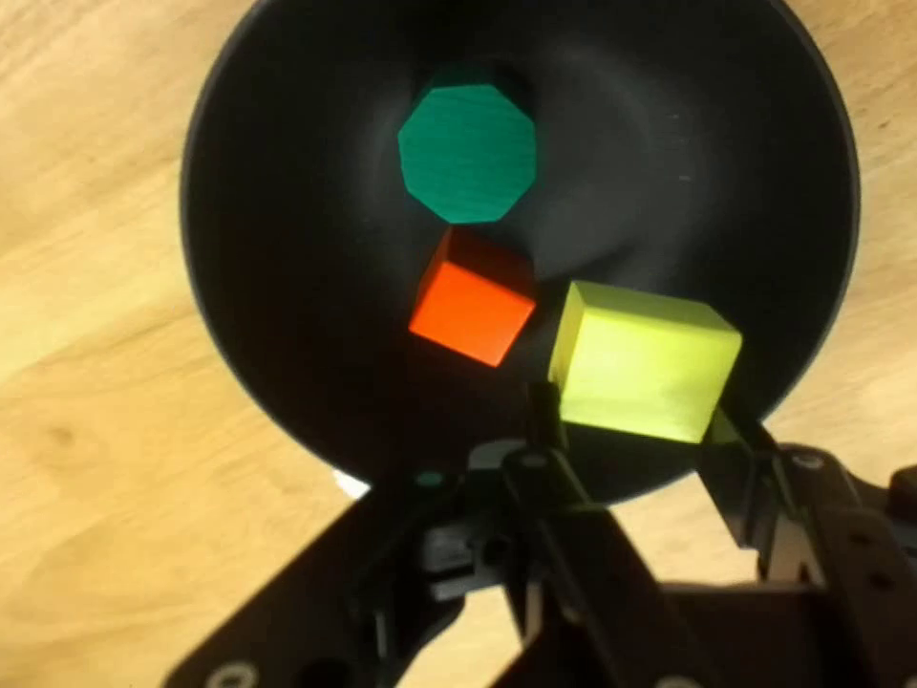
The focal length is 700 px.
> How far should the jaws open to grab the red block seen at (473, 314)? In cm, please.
Just about 3.5cm.
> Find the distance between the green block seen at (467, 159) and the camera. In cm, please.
Estimated at 18.9cm.
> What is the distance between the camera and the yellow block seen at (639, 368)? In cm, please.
15.3cm or so.
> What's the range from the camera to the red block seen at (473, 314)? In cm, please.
It's roughly 22.1cm from the lens.
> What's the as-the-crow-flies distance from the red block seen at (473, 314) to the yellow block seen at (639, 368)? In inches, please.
I get 3.1in.
